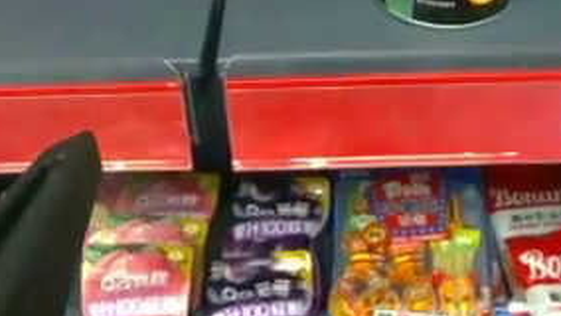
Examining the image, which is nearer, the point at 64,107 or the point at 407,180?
the point at 64,107

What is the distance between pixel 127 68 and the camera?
0.910ft

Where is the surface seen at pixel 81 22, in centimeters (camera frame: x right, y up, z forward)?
(-9.1, 6.2, 30.3)

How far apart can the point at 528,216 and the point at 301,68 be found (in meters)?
0.46

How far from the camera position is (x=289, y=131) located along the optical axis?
0.892 ft

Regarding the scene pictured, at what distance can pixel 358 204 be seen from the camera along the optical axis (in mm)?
686

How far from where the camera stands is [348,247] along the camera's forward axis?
65.1 cm

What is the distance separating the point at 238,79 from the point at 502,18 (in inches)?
4.61

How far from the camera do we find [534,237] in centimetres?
62.6

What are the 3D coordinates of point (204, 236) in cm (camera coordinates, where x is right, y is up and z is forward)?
(-7.9, -8.2, 67.2)

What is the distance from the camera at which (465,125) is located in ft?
0.89

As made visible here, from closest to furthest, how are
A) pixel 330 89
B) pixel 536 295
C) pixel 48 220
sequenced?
1. pixel 48 220
2. pixel 330 89
3. pixel 536 295

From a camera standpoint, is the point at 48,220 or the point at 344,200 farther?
the point at 344,200

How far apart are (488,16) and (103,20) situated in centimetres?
17.2

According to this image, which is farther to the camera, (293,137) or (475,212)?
(475,212)

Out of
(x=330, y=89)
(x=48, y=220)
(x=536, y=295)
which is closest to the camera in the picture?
(x=48, y=220)

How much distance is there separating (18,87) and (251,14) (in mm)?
106

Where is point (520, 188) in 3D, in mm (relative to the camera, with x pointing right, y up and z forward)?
(254, -33, 673)

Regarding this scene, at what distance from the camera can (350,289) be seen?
2.028 feet

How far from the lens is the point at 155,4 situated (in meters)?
0.30

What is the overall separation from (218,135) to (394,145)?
0.08 m

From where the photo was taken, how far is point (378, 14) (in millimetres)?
281

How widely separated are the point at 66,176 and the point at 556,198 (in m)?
0.63
